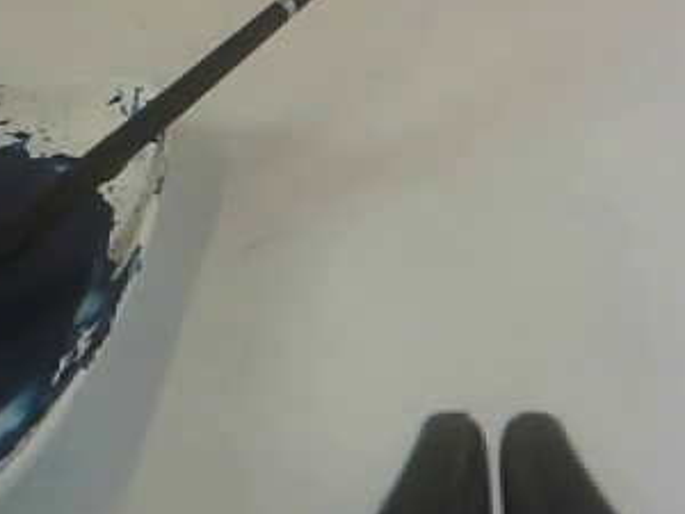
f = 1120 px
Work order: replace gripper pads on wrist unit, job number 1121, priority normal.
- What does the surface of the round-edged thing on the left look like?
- It is dark blue to black with ragged, flaky whitish patches along its rim.
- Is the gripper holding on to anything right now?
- No, nothing visible
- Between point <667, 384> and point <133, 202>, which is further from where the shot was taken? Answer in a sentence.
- Comparing how far point <133, 202> and point <667, 384> are from the camera, the farther is point <133, 202>.
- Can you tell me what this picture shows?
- A robot gripper's two dark fingertips are above a plain pale surface, with a dark, round-edged object with chipped whitish patches and a dark stick across it at the left.
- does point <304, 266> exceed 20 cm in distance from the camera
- Yes
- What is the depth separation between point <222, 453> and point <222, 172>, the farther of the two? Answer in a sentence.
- The range offset of point <222, 172> beyond point <222, 453> is 11.3 cm.
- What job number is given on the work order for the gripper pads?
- Job number 1121
